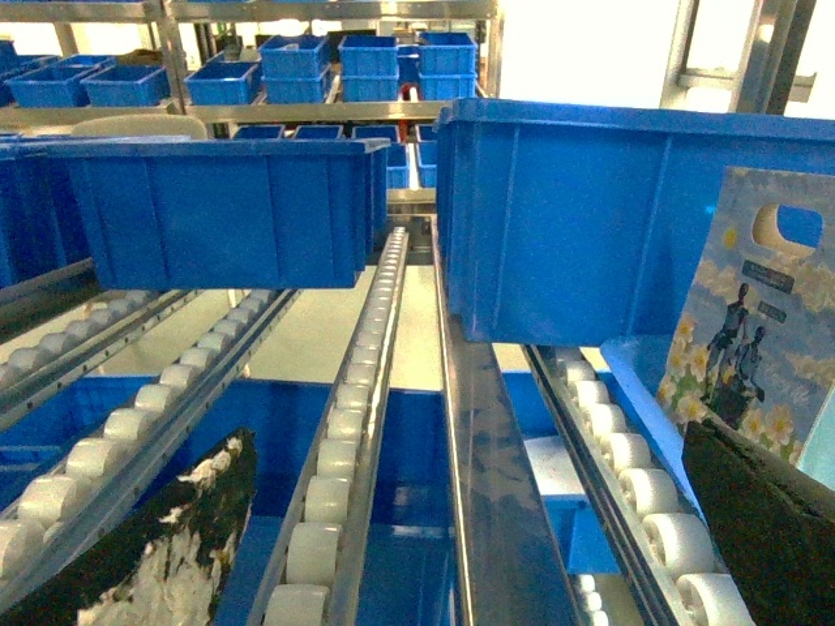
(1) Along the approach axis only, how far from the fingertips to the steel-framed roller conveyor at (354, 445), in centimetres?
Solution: 17 centimetres
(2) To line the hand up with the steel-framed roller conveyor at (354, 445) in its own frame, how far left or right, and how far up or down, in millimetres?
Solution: left: 55 millimetres; down: 162 millimetres
